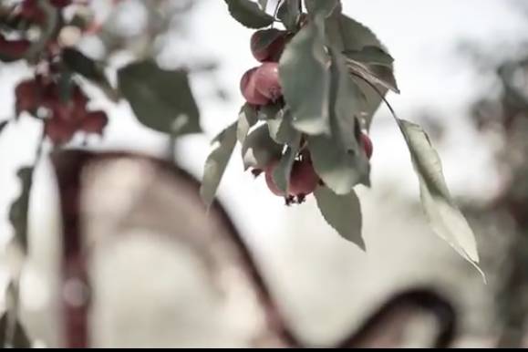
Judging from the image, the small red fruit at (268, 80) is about 1.9cm long.
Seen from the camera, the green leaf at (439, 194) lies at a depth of 69.0cm.
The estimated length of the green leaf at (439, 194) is 8.6cm.
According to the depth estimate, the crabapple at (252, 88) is 70.2cm from the camera.
